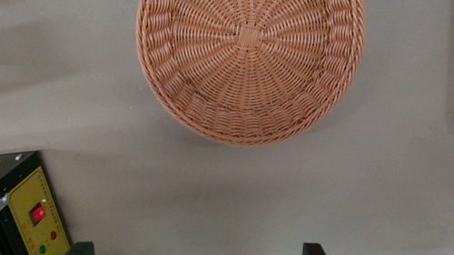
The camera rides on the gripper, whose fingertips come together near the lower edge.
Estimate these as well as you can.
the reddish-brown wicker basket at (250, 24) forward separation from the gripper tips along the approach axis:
35 centimeters
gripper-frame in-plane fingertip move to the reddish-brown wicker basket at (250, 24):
right: 5 centimeters, up: 15 centimeters
